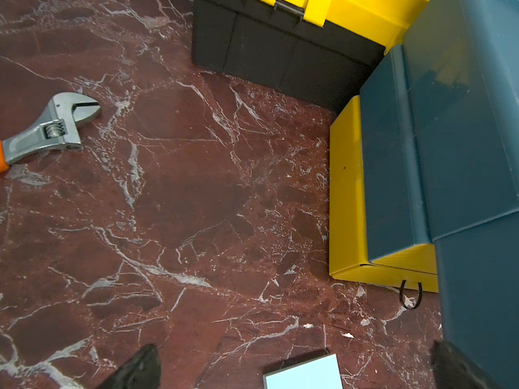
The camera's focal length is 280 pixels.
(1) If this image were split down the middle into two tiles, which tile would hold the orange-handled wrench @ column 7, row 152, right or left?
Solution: left
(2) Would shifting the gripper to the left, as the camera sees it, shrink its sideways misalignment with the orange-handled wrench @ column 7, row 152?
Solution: yes
